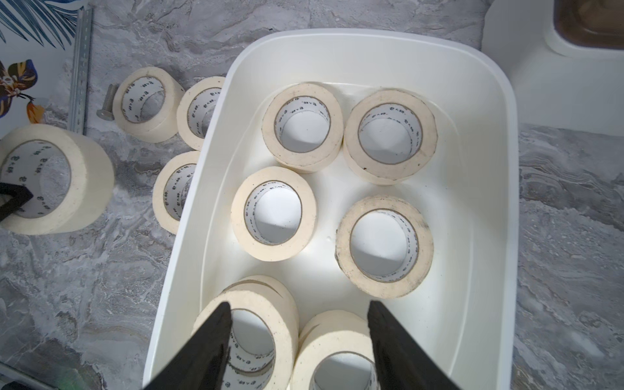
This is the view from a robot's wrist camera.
Among the roll beneath at (395, 285) and the glossy white storage box at (456, 314), the end effector's fingertips are closer to the roll beneath.
